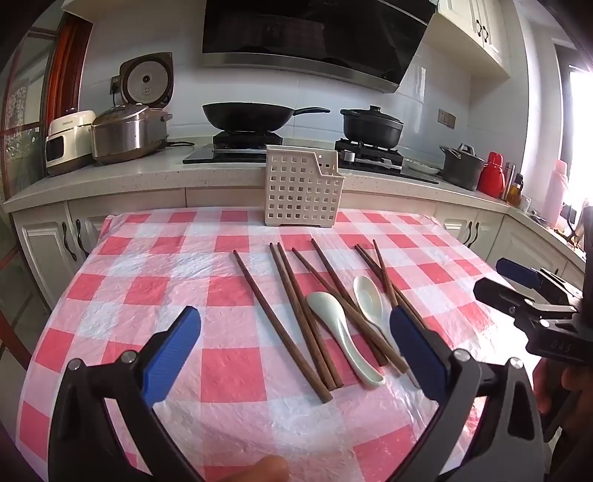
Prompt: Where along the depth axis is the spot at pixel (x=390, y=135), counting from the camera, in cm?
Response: Depth: 69.2 centimeters.

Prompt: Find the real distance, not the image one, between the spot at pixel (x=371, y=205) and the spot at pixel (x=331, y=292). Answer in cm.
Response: approx 38.0 centimeters

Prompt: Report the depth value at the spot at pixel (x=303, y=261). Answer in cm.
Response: Depth: 33.9 centimeters.

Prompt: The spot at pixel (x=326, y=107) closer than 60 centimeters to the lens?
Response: no

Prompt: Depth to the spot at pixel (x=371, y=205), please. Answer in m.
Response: Its depth is about 0.582 meters.

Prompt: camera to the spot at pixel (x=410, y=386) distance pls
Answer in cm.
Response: Maybe 16.8 centimeters.

